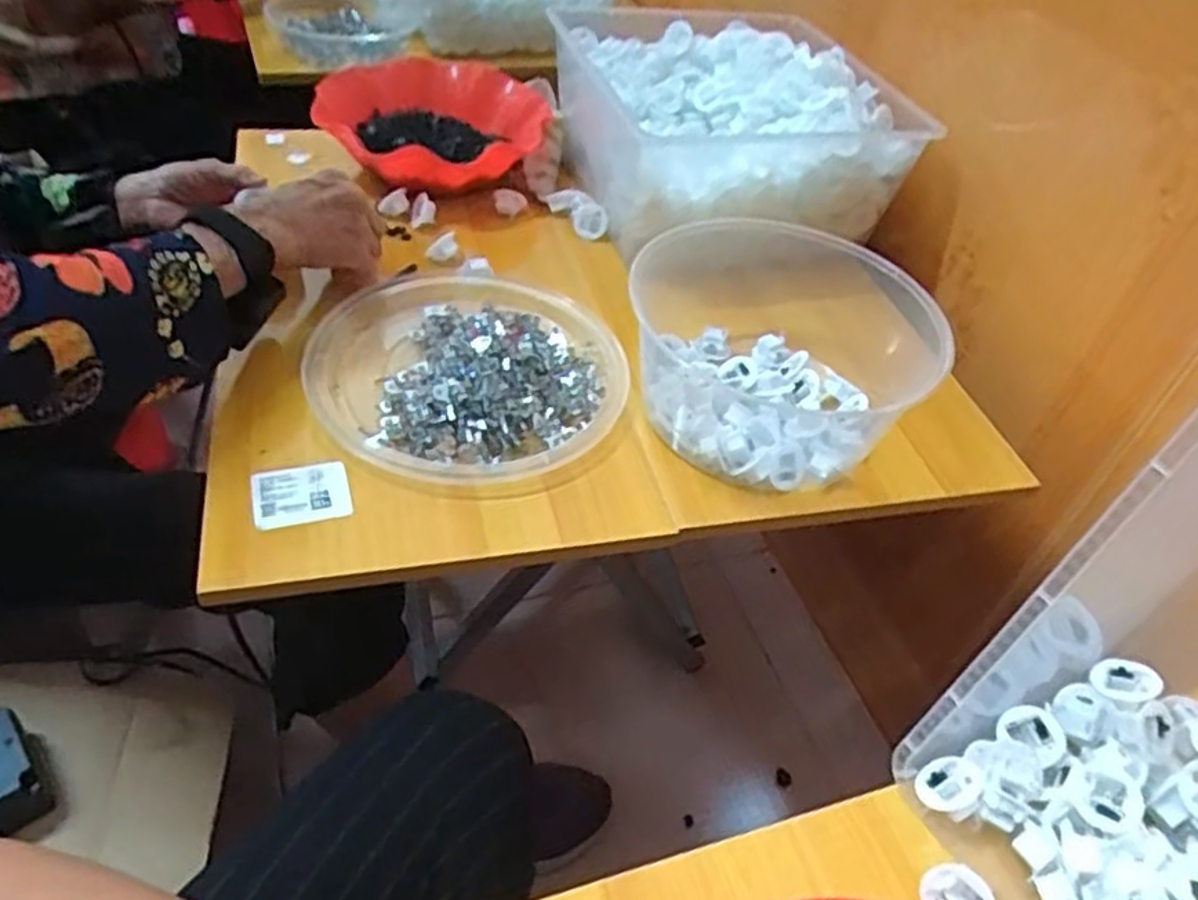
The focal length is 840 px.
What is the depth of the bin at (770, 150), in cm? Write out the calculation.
Endpoints: (569, 155), (944, 127)
Physical size ~ 39.9 cm
Size in the image = sqrt((944 - 569)**2 + (155 - 127)**2) = 376 px
Distance from the camera = focal length * physical size / size in the image = 840 * 39.9 / 376 = 89.1 cm
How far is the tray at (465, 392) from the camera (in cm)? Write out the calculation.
Endpoints: (301, 378), (631, 378)
Physical size ~ 25.1 cm
Size in the image = 631 - 301 = 330 px
Distance from the camera = focal length * physical size / size in the image = 840 * 25.1 / 330 = 63.9 cm
